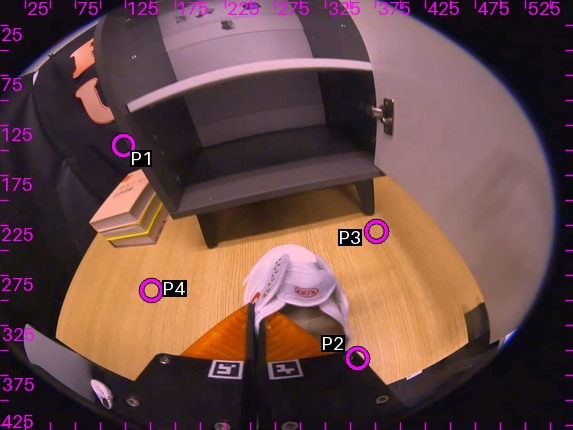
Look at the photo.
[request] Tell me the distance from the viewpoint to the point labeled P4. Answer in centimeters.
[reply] 28cm
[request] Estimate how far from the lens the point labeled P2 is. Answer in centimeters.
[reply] 6cm
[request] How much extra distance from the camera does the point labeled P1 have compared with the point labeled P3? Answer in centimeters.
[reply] 26cm
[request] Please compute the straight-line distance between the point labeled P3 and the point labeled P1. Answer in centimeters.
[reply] 91cm
